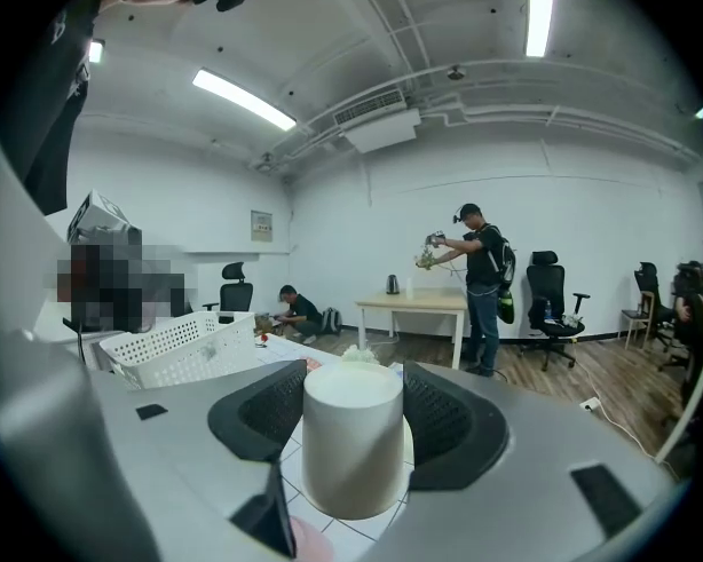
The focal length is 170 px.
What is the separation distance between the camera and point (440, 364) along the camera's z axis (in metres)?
1.657

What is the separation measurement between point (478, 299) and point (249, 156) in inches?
150.89

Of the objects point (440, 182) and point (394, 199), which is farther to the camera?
point (394, 199)

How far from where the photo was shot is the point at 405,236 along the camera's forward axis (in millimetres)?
2335

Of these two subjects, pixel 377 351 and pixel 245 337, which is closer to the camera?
pixel 245 337

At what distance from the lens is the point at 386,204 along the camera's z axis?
2.429 metres

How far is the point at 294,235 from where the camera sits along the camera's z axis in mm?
3386

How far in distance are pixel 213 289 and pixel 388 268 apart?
270.0cm

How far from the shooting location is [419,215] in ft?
7.245

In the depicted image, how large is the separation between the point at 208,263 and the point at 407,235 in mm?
2975

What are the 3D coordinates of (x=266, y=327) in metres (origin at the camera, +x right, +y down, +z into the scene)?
(-1.463, 0.808, 2.756)

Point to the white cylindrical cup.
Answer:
[352,444]

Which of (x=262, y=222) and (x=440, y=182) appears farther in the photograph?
(x=262, y=222)

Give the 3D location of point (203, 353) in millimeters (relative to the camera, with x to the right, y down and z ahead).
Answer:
(-298, 146, 272)

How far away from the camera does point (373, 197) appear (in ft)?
8.251

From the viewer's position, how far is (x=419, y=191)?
2166 millimetres

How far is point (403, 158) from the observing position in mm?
2208

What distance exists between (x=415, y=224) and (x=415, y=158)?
1017 mm
